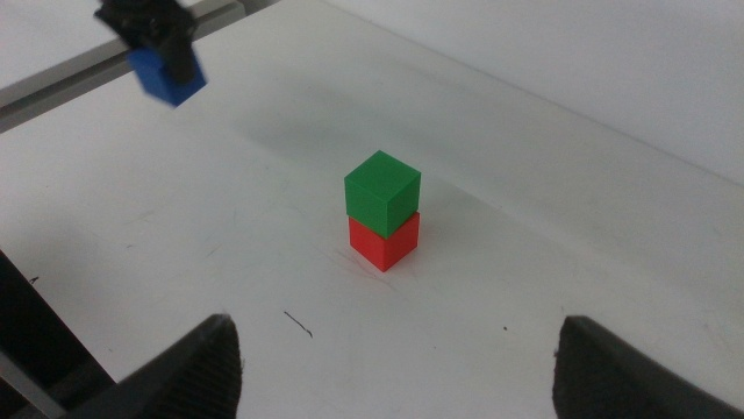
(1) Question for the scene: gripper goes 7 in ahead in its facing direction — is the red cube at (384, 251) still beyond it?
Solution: yes
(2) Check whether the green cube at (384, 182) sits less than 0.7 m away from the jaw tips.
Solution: yes
